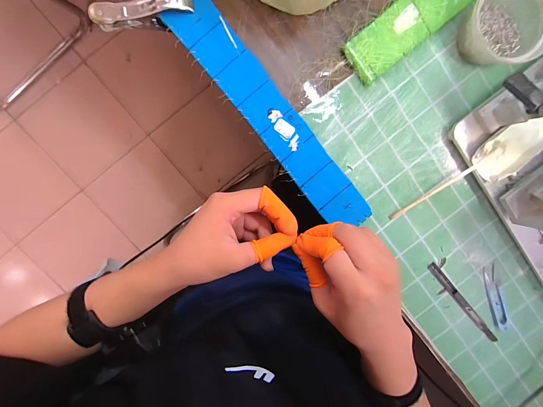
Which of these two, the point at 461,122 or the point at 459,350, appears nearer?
the point at 461,122

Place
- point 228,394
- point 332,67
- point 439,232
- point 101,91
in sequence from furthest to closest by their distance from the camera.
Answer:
point 101,91 → point 439,232 → point 332,67 → point 228,394

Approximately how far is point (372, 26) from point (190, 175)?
77.6 cm

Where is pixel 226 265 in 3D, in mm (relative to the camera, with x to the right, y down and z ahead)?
(-43, 59, 264)

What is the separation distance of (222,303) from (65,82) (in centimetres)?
97.4

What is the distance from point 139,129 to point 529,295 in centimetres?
106.9

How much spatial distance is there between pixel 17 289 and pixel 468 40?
217.1 cm

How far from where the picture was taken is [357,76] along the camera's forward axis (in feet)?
1.140

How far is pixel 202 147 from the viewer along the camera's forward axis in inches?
38.12

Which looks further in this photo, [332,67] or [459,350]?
[459,350]

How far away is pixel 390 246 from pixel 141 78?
0.939 metres

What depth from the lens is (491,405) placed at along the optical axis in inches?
17.51

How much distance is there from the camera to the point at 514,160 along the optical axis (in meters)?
0.351

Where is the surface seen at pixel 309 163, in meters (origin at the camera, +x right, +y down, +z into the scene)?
(0.048, -0.050, 0.350)

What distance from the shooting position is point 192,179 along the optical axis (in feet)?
3.241

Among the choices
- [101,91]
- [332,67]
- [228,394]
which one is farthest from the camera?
[101,91]

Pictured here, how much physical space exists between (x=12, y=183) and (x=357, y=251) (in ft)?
3.831

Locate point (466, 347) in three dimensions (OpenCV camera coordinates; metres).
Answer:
(0.300, 0.221, 0.426)

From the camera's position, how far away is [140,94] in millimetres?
935

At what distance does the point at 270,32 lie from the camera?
13.27 inches

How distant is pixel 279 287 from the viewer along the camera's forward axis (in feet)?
1.359

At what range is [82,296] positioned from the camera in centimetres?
28.5

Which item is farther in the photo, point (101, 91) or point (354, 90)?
point (101, 91)
